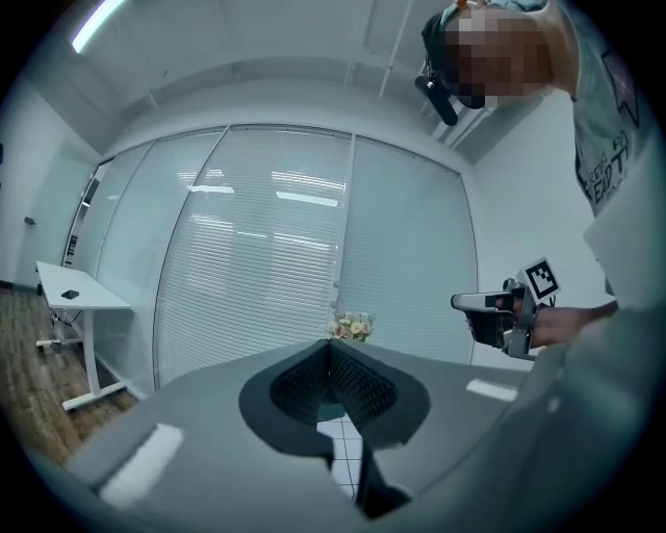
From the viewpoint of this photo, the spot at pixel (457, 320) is 881 mm away.
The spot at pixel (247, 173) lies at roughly 918 mm from the camera.
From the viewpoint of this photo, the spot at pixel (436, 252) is 958 mm away.
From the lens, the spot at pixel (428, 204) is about 1032 mm away.
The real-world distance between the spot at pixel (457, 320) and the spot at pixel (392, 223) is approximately 812 mm.
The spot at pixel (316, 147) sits 1025 mm from the camera.
